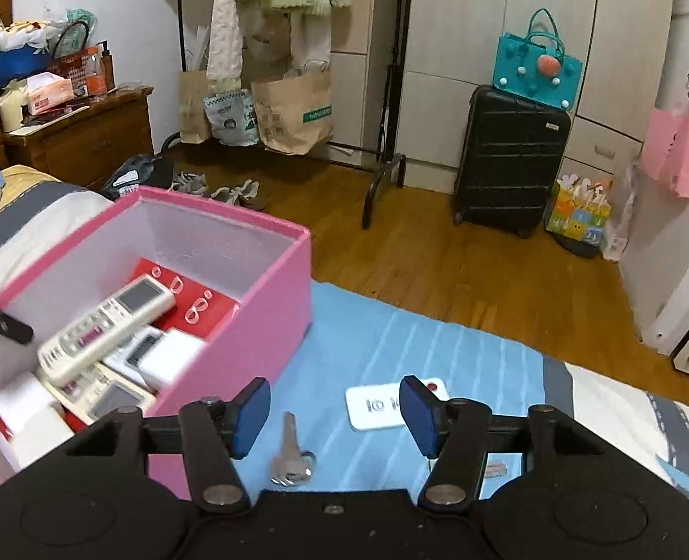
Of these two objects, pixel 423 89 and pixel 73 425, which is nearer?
pixel 73 425

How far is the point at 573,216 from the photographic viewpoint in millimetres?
1315

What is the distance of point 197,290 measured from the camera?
0.348 metres

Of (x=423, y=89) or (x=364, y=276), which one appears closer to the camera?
(x=364, y=276)

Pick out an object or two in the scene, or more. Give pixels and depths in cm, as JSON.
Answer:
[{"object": "wooden floor", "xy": [465, 274], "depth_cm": 115.2}, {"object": "silver key", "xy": [290, 456], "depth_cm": 24.8}, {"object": "clothes rack", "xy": [384, 172], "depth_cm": 129.7}, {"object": "black suitcase", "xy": [511, 157], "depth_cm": 118.1}, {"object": "wooden nightstand", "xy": [85, 137], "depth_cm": 81.2}]

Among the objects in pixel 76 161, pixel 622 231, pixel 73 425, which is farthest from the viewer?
pixel 622 231

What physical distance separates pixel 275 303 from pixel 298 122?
1.204 m

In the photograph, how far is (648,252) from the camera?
104.6 centimetres

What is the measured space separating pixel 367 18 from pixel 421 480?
157.7 cm

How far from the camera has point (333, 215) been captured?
1.356 metres

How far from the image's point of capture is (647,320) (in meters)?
0.956

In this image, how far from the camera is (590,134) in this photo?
1.193m

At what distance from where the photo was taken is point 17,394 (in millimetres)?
216

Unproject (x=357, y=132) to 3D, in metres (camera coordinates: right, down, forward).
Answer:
(0.060, -0.652, 1.584)

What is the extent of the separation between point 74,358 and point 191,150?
67.28 inches

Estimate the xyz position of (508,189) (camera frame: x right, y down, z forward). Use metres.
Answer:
(0.597, -0.336, 1.257)

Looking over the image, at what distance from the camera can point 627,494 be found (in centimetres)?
4.5

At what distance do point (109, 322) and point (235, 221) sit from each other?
0.474 feet
